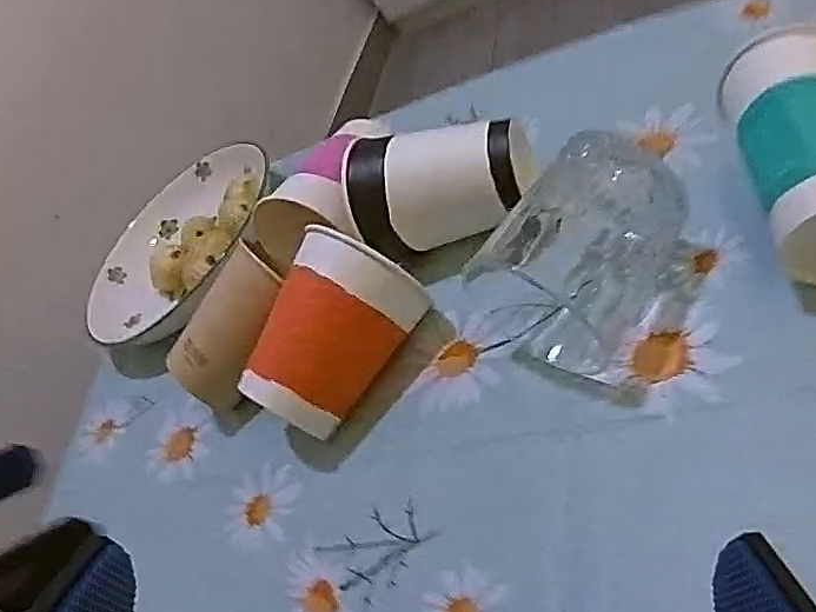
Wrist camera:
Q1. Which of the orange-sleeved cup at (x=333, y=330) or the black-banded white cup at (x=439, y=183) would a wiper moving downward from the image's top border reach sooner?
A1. the black-banded white cup

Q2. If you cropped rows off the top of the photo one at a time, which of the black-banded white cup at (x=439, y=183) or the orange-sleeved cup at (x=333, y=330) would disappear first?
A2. the black-banded white cup

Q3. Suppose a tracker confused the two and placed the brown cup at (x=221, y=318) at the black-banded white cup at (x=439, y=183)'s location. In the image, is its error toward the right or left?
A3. right

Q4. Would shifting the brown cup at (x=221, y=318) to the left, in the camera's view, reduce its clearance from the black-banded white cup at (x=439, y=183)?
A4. no

